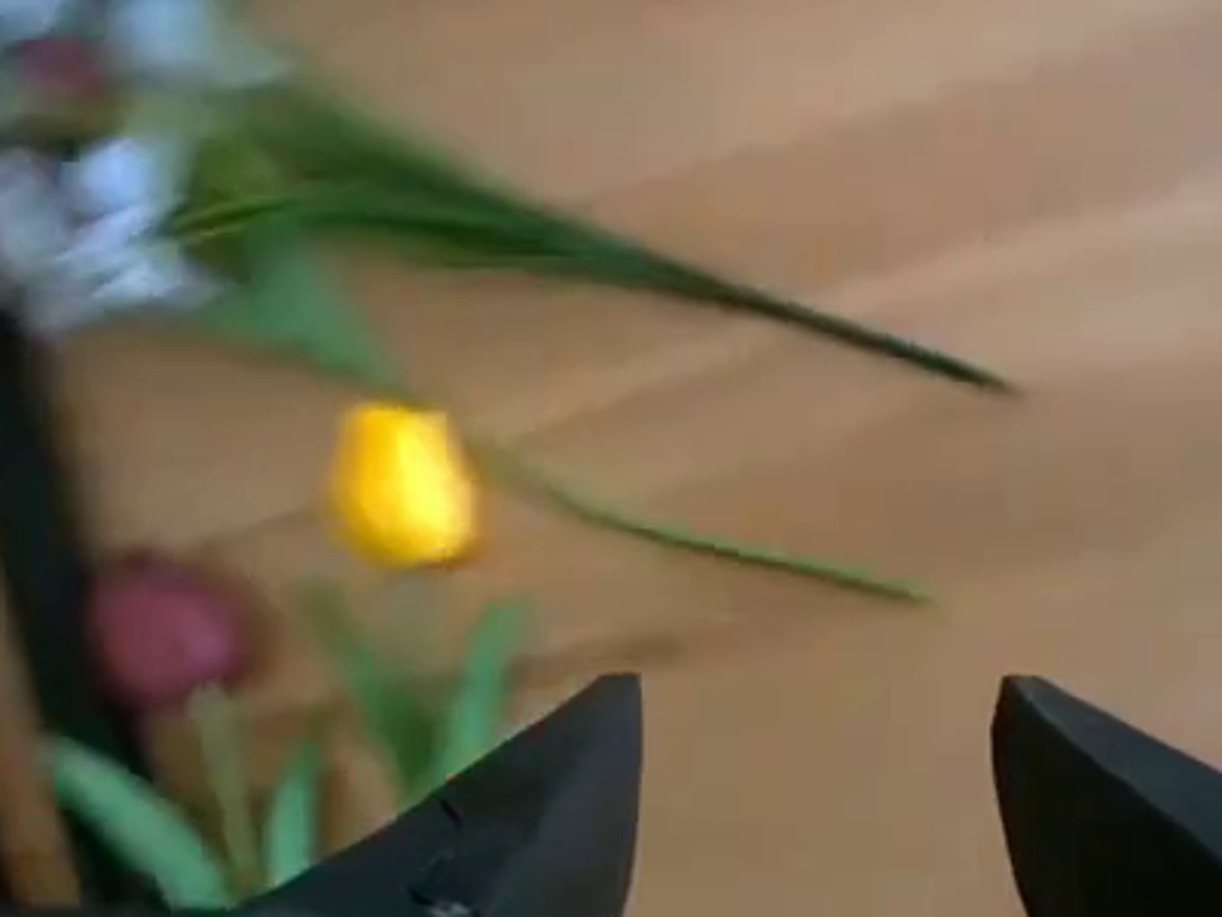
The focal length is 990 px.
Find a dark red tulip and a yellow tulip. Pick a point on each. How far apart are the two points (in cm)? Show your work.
Dark red tulip: pixel (172, 637), depth ≈ 29.7 cm
Yellow tulip: pixel (401, 478), depth ≈ 29.2 cm
Difference across the image ≈ 8.5 cm
Depth difference = 29.7 - 29.2 = 0.5 cm
Total distance = √(difference across the image² + depth difference²) = √(8.5² + 0.5²) = 8.5 cm
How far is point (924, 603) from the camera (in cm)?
29.7
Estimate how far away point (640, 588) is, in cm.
30.1
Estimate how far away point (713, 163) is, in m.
0.299
